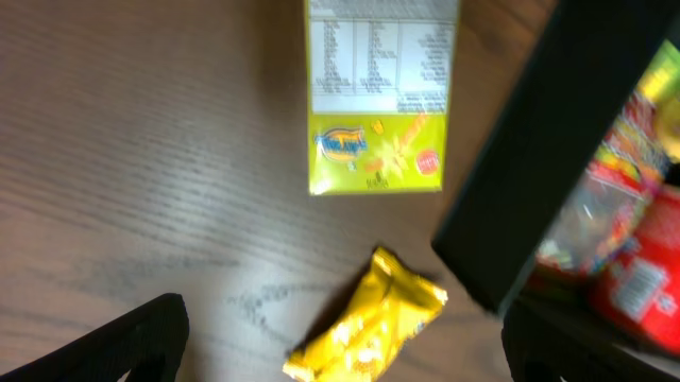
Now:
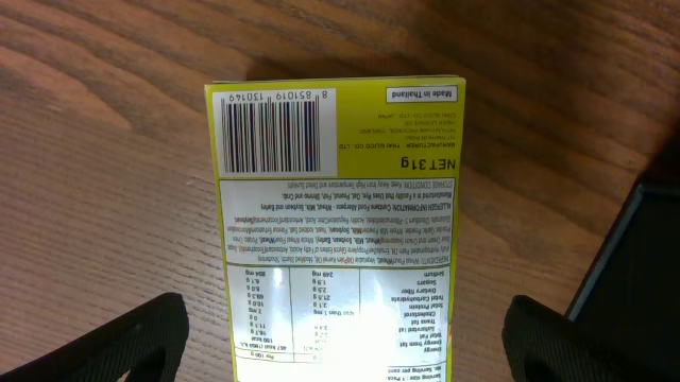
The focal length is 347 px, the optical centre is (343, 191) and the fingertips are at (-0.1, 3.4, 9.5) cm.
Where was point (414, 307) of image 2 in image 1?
[434, 52]
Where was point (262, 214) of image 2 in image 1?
out of view
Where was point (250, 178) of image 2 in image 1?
out of view
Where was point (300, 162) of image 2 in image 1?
out of view
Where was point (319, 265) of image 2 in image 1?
[376, 20]
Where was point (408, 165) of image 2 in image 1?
out of view
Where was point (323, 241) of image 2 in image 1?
[379, 1]
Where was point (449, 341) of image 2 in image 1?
[451, 81]
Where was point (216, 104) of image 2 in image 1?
out of view
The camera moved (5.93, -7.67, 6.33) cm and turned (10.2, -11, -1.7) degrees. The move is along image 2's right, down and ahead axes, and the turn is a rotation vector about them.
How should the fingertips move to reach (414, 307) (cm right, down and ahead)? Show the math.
Same point in image 1: (434, 52)
Lens distortion: small
Corrected for the turn = (434, 52) rotated by (-10.2, 11, 1.7) degrees = (506, 116)
Parallax in y = 116 - 307 = -191 px
Pixels from centre = 116 - 191 = -75 px
Depth = (focal length * move down - pixels from centre * move ahead) / parallax = (347 * (-7.67) - (-75) * 6.33) / (-191) = (-2661.49 - (-474.75)) / (-191) = -2186.74 / (-191) = 11.4 cm
Right of the camera = (x - centre x) * depth / focal length = (414 - 343) * 11.4 / 347 = 2.3 cm
Down from the camera = (y - centre y) * depth / focal length = (307 - 191) * 11.4 / 347 = 3.8 cm
Offset = (right, down, depth) - fingertips = (2.3, 3.8, 11.4) - (-0.1, 3.4, 9.5) = (2.4, 0.4, 1.9) cm
Between the fingers? maybe
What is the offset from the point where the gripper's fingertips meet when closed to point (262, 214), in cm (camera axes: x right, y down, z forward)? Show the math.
Same point in image 1: out of view, so can't triangulate
Depth ~ 10.9 cm
Right of the camera = (x - centre x) * depth / focal length = (262 - 343) * 10.9 / 347 = -2.5 cm
Down from the camera = (y - centre y) * depth / focal length = (214 - 191) * 10.9 / 347 = 0.7 cm
Offset = (right, down, depth) - fingertips = (-2.5, 0.7, 10.9) - (-0.1, 3.4, 9.5) = (-2.4, -2.7, 1.4) cm
Between the fingers? no
